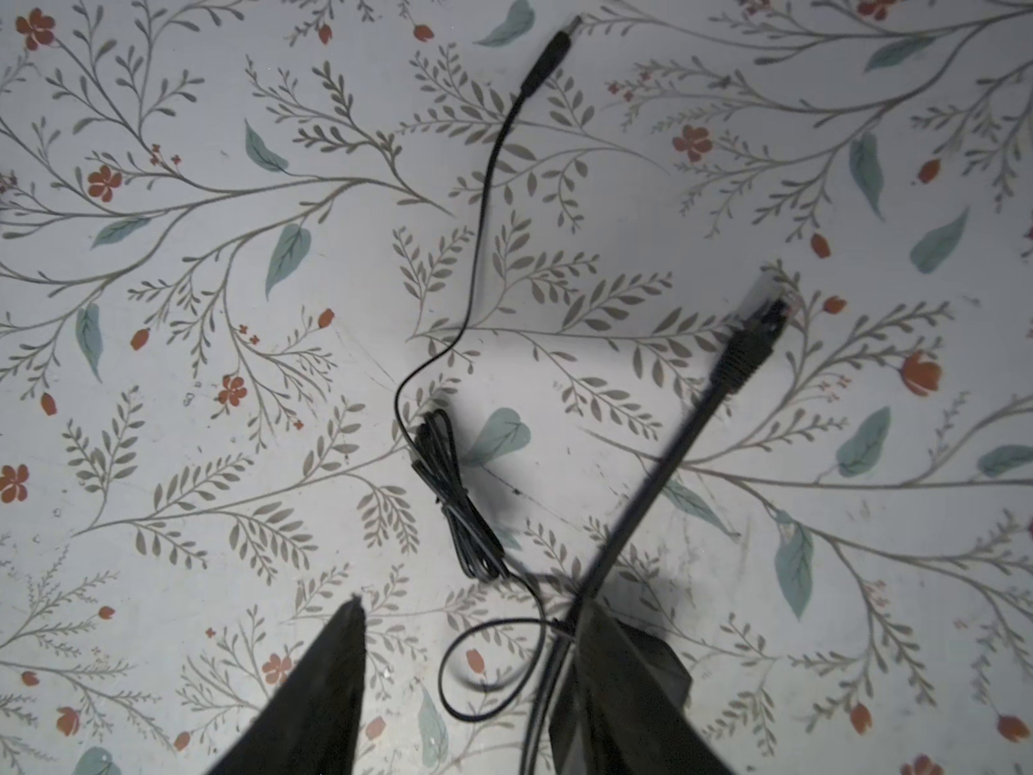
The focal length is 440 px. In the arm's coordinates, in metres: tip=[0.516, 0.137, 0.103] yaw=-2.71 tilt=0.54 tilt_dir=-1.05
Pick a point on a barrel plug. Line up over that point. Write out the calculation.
Barrel plug: pixel (551, 47)
Where the gripper would land: (477, 533)
Gap right in the picture ~ 0.031 m
Gap up in the picture ~ 0.188 m
Picture right, in the arm's axes = (cos(yaw), sin(yaw)) = (cos(-2.71), sin(-2.71)) = (-0.908, -0.418)
Picture up, in the arm's axes = (-sin(yaw), cos(yaw)) = (0.418, -0.908)
Move = gap right * picture right + gap up * picture up = 0.031 * (-0.908, -0.418) + 0.188 * (0.418, -0.908) = (0.050, -0.184) m
New position = tip + move = (0.516, 0.137) + (0.050, -0.184) = (0.566, -0.047) m
Length of the move = sqrt(0.050**2 + (-0.184)**2) = 0.191 m
Lined up before moving (within 0.02 m)? 0.191 >= 0.02, so no
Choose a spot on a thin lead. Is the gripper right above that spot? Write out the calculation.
Thin lead: pixel (473, 268)
Where the gripper would land: (477, 533)
Gap right in the picture ~ -0.002 m
Gap up in the picture ~ 0.101 m
Picture right, in the arm's axes = (cos(yaw), sin(yaw)) = (cos(-2.71), sin(-2.71)) = (-0.908, -0.418)
Picture up, in the arm's axes = (-sin(yaw), cos(yaw)) = (0.418, -0.908)
Move = gap right * picture right + gap up * picture up = -0.002 * (-0.908, -0.418) + 0.101 * (0.418, -0.908) = (0.044, -0.091) m
New position = tip + move = (0.516, 0.137) + (0.044, -0.091) = (0.560, 0.046) m
Length of the move = sqrt(0.044**2 + (-0.091)**2) = 0.101 m
Lined up (within 0.02 m)? 0.101 >= 0.02, so no
